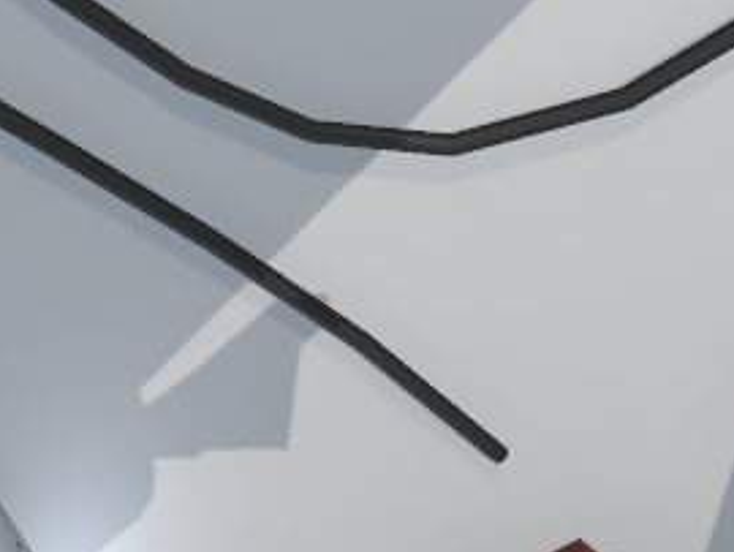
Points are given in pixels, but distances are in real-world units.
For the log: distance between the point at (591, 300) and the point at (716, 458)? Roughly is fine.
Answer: 0.06 metres
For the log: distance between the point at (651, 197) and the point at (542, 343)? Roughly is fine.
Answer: 0.04 metres
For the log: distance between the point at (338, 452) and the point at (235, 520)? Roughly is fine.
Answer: 0.03 metres
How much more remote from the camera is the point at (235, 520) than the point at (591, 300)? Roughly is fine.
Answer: 0.04 metres
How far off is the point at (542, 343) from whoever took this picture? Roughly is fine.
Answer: 0.22 metres
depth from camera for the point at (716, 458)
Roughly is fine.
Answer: 0.24 metres
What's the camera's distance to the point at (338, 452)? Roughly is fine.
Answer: 0.24 metres
